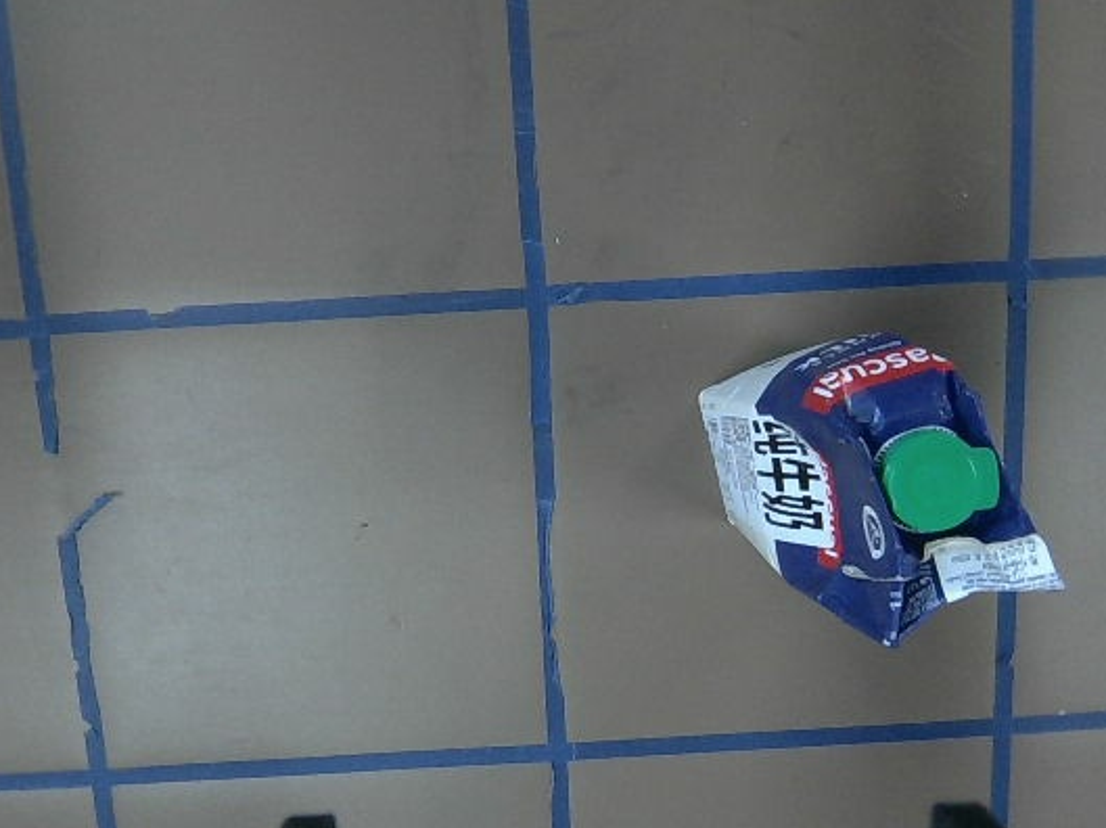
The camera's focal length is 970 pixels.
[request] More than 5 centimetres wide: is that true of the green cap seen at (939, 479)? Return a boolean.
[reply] false
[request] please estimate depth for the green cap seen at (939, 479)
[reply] about 29.7 centimetres
